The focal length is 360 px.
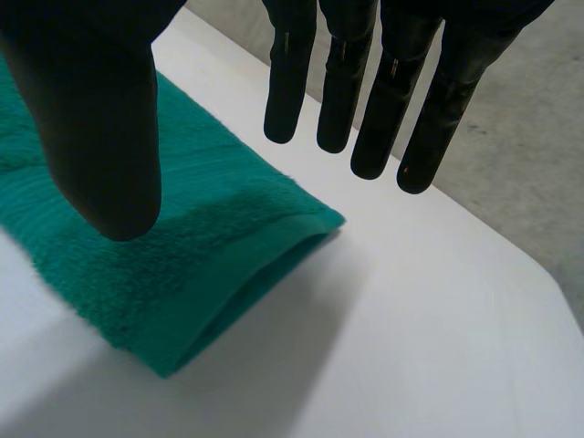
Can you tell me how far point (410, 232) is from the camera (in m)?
0.372

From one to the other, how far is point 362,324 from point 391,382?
35 millimetres

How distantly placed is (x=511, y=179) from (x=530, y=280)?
0.171m

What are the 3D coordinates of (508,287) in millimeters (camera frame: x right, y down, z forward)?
(240, 79, 389)

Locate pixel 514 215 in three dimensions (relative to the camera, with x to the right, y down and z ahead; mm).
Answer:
(358, 0, 566)

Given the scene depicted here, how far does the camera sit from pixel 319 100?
639mm

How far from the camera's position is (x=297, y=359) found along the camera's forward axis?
168 millimetres

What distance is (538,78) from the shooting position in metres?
0.503

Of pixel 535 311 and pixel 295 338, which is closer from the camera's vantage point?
pixel 295 338

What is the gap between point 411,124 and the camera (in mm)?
588

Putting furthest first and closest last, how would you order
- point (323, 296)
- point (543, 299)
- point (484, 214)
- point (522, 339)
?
point (484, 214) > point (543, 299) > point (522, 339) > point (323, 296)

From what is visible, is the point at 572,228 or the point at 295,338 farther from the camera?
the point at 572,228

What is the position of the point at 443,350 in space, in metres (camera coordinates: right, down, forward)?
(0.099, 0.086, 0.229)

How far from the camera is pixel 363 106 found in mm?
616

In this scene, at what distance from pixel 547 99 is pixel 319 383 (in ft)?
1.797

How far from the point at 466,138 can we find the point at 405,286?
1.286ft

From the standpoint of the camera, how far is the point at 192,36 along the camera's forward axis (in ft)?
1.864

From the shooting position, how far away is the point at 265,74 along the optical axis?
60.9cm

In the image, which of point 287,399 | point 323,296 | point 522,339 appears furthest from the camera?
point 522,339

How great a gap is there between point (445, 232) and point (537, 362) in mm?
177

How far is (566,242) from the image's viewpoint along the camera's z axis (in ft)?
1.795

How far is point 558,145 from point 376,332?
1.603ft

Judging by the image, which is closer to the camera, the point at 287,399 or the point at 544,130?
the point at 287,399
